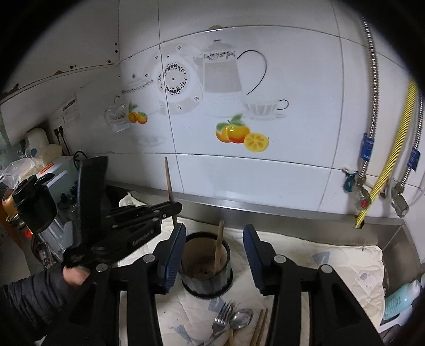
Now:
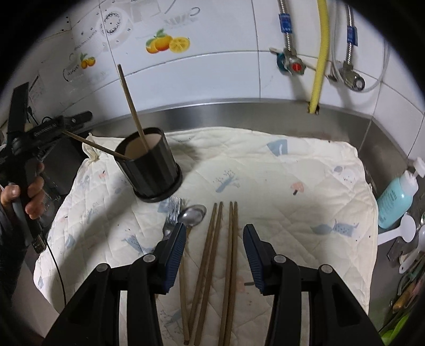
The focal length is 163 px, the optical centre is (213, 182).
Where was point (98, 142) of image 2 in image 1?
[136, 206]
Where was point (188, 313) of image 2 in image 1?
out of view
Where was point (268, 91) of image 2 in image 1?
[326, 206]
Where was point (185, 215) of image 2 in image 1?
[235, 317]
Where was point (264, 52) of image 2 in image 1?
[336, 170]
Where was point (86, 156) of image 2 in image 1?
hidden
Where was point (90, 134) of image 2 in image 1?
[129, 194]
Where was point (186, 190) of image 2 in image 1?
[237, 293]
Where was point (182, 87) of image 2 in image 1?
[246, 187]
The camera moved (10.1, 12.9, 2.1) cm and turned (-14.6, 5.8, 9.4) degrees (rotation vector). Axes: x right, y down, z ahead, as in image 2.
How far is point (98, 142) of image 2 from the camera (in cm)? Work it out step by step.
In image 1: (136, 206)
Lens distortion: too large to triangulate
Estimated depth ≈ 42.4 cm
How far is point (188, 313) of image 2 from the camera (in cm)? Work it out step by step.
In image 1: out of view, so can't triangulate
Estimated depth ≈ 16.7 cm
